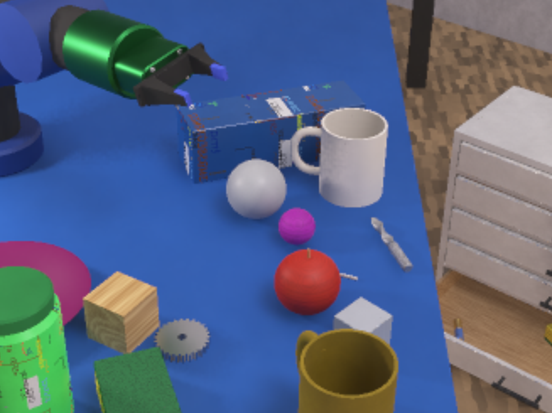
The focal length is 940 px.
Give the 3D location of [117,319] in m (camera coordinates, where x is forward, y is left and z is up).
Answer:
(0.865, 0.142, -0.101)

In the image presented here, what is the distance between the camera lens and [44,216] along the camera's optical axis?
1.07 metres

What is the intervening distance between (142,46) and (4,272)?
0.26 meters

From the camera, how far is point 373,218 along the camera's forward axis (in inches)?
41.44

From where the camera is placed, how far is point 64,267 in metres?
0.97

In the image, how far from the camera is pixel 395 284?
38.22 inches

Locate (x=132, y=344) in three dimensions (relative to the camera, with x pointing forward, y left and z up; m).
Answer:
(0.886, 0.131, -0.127)

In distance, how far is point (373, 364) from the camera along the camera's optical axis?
2.542 feet

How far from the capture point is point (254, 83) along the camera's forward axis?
1.34 m

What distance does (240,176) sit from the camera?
1.03 m

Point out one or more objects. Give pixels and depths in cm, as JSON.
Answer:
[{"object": "sponge", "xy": [139, 403], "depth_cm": 78.9}, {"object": "mug", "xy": [348, 159], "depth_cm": 105.0}, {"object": "block", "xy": [122, 312], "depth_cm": 86.2}, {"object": "gear", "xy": [183, 341], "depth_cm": 88.7}]

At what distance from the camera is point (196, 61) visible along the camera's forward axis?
0.89 m
